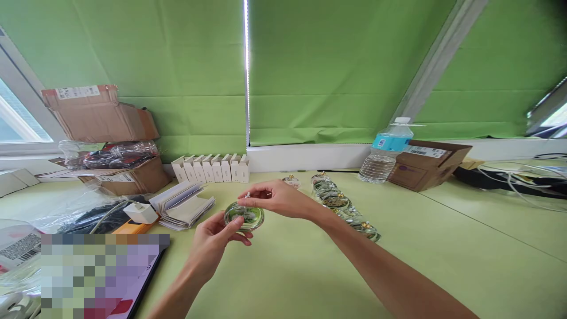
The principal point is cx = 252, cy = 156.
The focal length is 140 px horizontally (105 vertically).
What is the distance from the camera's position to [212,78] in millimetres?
485

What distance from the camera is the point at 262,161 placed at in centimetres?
61.0

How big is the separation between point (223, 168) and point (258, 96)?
441 millimetres

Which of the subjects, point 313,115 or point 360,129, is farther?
point 360,129

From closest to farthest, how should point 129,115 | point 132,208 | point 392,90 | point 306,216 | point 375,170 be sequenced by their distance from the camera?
point 306,216
point 132,208
point 129,115
point 375,170
point 392,90

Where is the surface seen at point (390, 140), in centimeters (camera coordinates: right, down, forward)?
(45.3, -7.1, 45.3)

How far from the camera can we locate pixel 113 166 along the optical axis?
1.432 ft

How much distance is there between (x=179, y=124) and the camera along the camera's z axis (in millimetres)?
560

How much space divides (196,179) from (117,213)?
0.801ft

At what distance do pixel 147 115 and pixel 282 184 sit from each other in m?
0.583

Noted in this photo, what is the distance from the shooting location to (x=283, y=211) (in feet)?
0.680

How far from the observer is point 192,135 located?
574mm

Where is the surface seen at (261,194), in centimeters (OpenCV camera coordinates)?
(1.8, 9.8, 27.3)

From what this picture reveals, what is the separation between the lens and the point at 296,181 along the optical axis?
0.492 metres

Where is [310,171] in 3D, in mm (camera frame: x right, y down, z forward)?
(270, 92, 641)

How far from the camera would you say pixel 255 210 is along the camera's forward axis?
10.30 inches

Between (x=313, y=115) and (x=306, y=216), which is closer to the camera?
(x=306, y=216)

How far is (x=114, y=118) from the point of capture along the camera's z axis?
16.68 inches

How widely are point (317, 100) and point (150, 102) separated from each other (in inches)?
26.96

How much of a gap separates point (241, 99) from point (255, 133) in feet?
0.692

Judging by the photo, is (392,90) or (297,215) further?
(392,90)

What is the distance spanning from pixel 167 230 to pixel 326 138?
0.779 meters

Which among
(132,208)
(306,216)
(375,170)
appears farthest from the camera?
(375,170)
